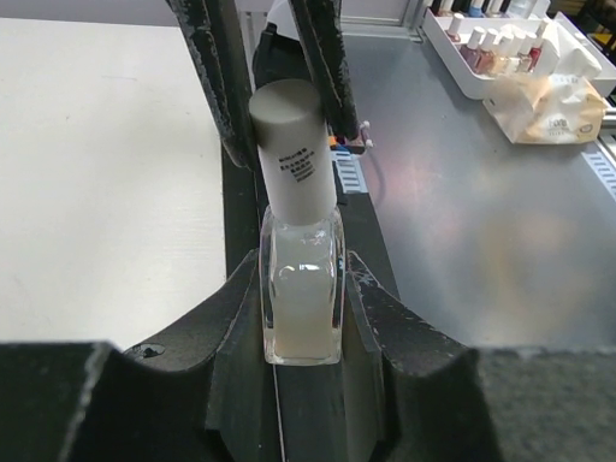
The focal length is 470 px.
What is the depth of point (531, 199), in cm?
59.4
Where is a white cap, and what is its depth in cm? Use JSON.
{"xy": [286, 112], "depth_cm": 10.1}
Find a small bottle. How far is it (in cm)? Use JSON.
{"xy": [471, 54], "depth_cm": 73.3}
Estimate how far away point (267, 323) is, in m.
0.124
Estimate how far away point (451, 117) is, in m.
0.678
